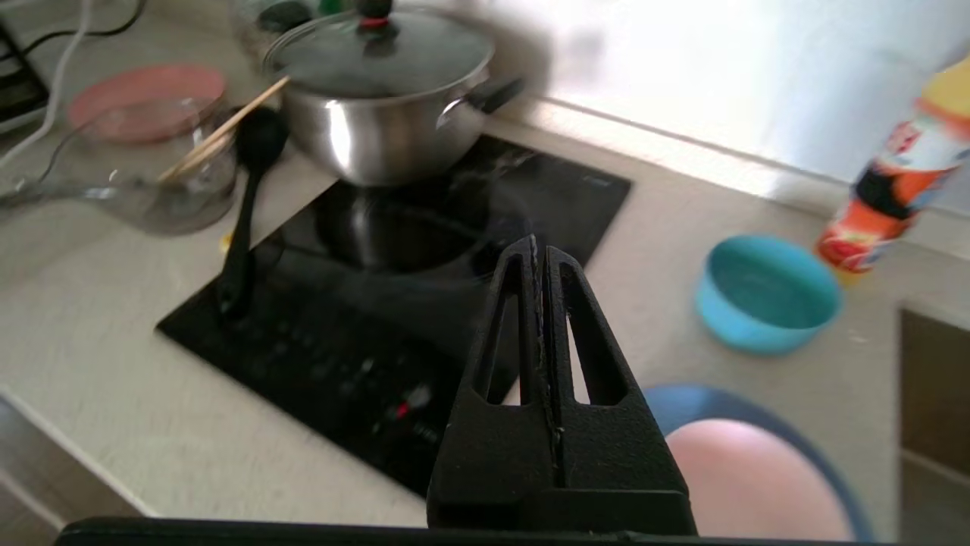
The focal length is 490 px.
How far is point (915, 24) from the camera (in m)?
0.44
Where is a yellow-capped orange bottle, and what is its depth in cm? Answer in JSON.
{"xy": [924, 152], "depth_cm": 38.9}
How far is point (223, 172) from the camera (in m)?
0.56
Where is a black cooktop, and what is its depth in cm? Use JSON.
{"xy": [348, 342], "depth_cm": 43.1}
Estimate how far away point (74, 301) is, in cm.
45.9
